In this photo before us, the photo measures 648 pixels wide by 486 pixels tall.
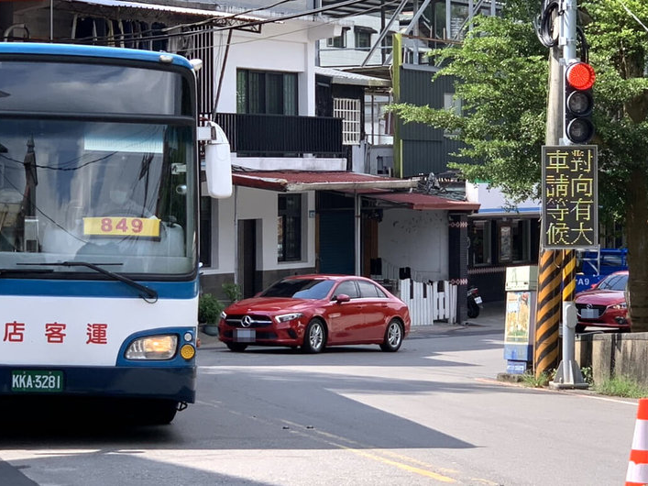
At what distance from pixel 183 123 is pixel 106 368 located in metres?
2.09

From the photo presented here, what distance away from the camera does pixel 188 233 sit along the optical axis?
380 inches

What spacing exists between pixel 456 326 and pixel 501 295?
24.7 feet

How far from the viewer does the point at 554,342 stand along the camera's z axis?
659 inches

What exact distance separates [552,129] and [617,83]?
171 cm

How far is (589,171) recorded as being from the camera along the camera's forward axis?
16.0 metres

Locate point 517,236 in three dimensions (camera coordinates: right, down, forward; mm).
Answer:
(6622, -235, 40435)

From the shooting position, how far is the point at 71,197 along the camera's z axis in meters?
9.40

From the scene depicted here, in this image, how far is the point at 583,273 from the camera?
3487cm

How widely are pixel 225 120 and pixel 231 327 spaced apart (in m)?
8.52

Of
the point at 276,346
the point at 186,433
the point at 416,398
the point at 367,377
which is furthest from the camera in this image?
the point at 276,346

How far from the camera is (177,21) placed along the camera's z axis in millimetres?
27095

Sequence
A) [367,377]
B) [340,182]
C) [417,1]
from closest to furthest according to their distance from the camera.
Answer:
[367,377], [340,182], [417,1]

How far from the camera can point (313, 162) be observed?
31438 mm

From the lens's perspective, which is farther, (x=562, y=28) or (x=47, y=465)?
(x=562, y=28)

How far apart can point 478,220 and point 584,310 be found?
36.1 feet

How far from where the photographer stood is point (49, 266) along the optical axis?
9259mm

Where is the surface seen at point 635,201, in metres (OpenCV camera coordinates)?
(4.84, -0.65, 18.34)

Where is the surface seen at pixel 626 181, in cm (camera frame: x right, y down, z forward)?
(464, -95, 1812)

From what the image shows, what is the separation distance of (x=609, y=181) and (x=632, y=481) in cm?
1221

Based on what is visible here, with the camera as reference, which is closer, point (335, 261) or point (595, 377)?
point (595, 377)

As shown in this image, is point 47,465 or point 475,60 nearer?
point 47,465

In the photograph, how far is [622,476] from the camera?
9343 mm
